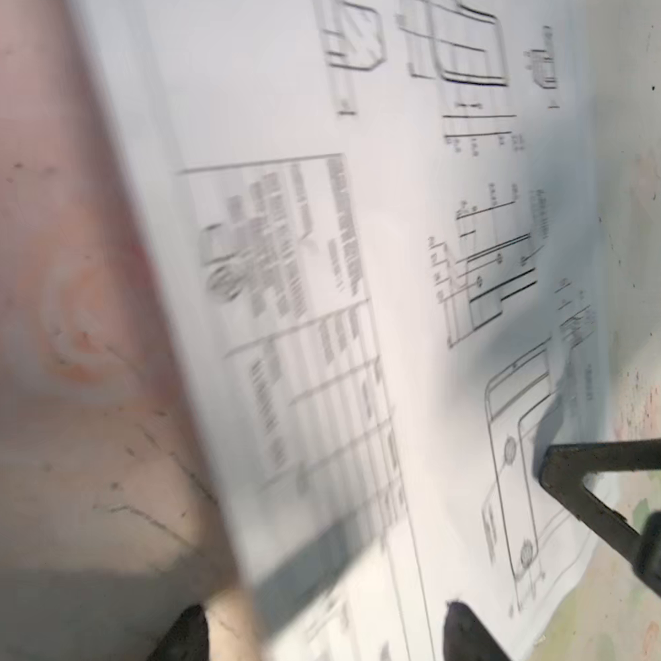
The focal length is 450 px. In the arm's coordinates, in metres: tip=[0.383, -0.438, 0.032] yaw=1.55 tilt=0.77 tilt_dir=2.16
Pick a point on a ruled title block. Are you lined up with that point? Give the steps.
Ruled title block: pixel (307, 341)
Where the gripper would land if it went straight down: (277, 587)
Error right in the picture ≈ 0.006 m
Error up in the picture ≈ 0.053 m
Picture right, in the arm's axes = (cos(yaw), sin(yaw)) = (cos(1.55), sin(1.55)) = (0.021, 1.000)
Picture up, in the arm's axes = (-sin(yaw), cos(yaw)) = (-1.000, 0.021)
Move = error right * picture right + error up * picture up = 0.006 * (0.021, 1.000) + 0.053 * (-1.000, 0.021) = (-0.053, 0.007) m
Goal = tip + move = (0.383, -0.438) + (-0.053, 0.007) = (0.330, -0.431) m
Distance to move = sqrt((-0.053)^2 + 0.007^2) = 0.053 m
Lined up (within 0.02 m)? 0.053 >= 0.02, so no
